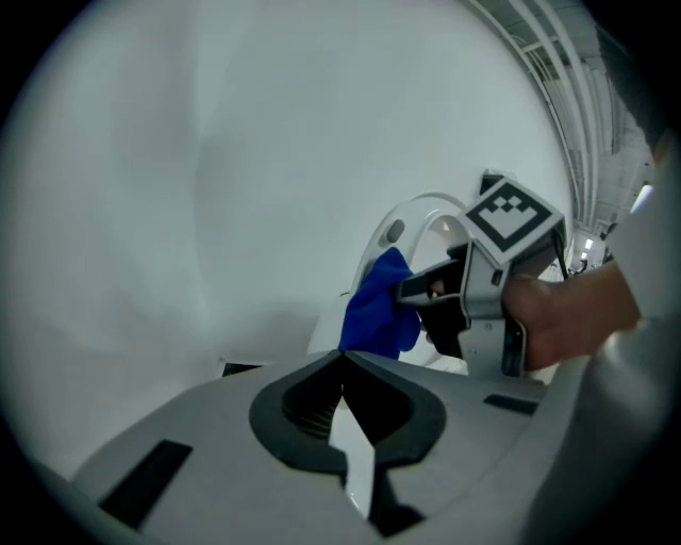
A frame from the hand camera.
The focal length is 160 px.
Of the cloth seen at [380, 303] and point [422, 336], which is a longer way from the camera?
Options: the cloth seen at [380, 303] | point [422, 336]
point [422, 336]
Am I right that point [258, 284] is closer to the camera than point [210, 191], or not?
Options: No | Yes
No
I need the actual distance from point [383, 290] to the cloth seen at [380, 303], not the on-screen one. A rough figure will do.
18 mm
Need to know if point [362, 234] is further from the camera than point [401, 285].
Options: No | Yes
Yes
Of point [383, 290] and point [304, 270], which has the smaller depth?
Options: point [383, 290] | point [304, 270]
point [383, 290]
